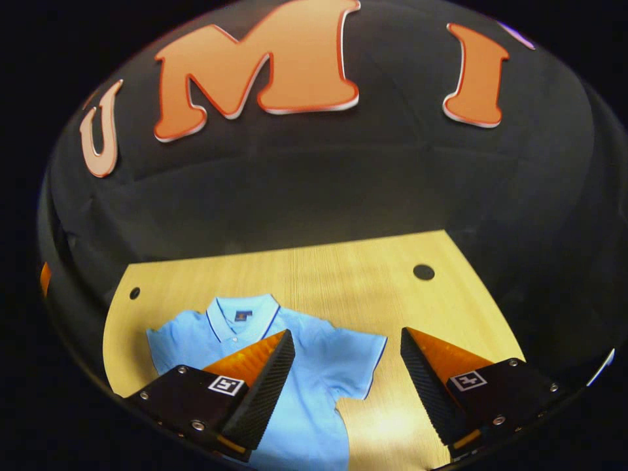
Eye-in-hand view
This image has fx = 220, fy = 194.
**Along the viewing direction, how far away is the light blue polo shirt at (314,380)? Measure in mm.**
about 262 millimeters

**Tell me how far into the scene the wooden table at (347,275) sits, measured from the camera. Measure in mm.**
about 455 millimeters

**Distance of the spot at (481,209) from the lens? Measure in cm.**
about 45.3 centimeters

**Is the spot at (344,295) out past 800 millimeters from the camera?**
no

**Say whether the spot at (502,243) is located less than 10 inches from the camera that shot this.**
no

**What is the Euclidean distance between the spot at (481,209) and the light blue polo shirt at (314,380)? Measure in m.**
about 0.626 meters

